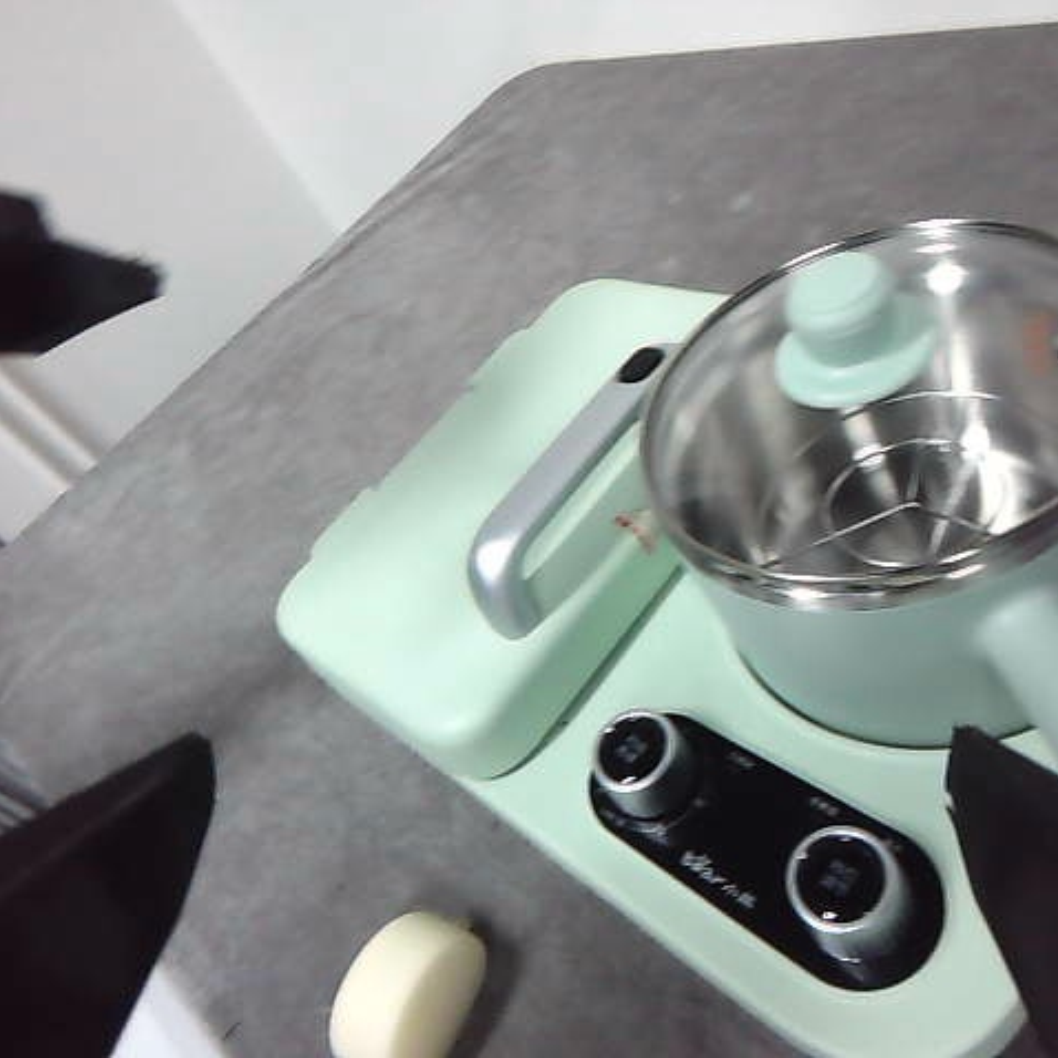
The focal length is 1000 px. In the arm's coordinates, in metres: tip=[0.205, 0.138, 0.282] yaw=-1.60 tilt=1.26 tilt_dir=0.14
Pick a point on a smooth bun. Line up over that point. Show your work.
Smooth bun: pixel (408, 988)
Spot straight below the gripper: below the picture
Gap right in the picture ≈ -0.174 m
Gap up in the picture ≈ 0.091 m
Picture right, in the arm's axes = (cos(yaw), sin(yaw)) = (cos(-1.60), sin(-1.60)) = (-0.029, -1.000)
Picture up, in the arm's axes = (-sin(yaw), cos(yaw)) = (1.000, -0.029)
Move = gap right × picture right + gap up × picture up = -0.174 × (-0.029, -1.000) + 0.091 × (1.000, -0.029) = (0.096, 0.171) m
New position = tip + move = (0.205, 0.138) + (0.096, 0.171) = (0.301, 0.309) m
Length of the move = √(0.096² + 0.171²) = 0.196 m
Lined up to begin with (within 0.02 m)? 0.196 ≥ 0.02, so no
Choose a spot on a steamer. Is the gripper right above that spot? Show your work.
Steamer: pixel (917, 494)
Spot straight below the gripper: below the picture
Gap right in the picture ≈ 0.052 m
Gap up in the picture ≈ 0.200 m
Picture right, in the arm's axes = (cos(yaw), sin(yaw)) = (cos(-1.60), sin(-1.60)) = (-0.029, -1.000)
Picture up, in the arm's axes = (-sin(yaw), cos(yaw)) = (1.000, -0.029)
Move = gap right × picture right + gap up × picture up = 0.052 × (-0.029, -1.000) + 0.200 × (1.000, -0.029) = (0.198, -0.058) m
New position = tip + move = (0.205, 0.138) + (0.198, -0.058) = (0.403, 0.080) m
Length of the move = √(0.198² + (-0.058)²) = 0.206 m
Lined up (within 0.02 m)? 0.206 ≥ 0.02, so no
